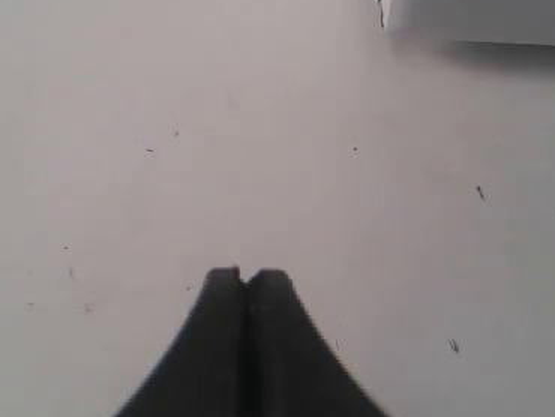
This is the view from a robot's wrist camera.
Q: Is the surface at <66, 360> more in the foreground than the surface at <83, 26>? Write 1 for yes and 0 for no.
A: 1
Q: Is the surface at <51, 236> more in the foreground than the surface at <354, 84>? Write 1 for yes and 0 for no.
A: 1
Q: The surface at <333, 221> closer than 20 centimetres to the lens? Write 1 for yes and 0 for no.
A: 0
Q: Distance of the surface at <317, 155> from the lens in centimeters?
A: The depth is 32.4 centimetres.
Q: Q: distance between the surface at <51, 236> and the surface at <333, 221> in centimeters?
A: I'd say 11.1 centimetres.
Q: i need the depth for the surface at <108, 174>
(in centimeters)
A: Estimated at 30.8 centimetres.
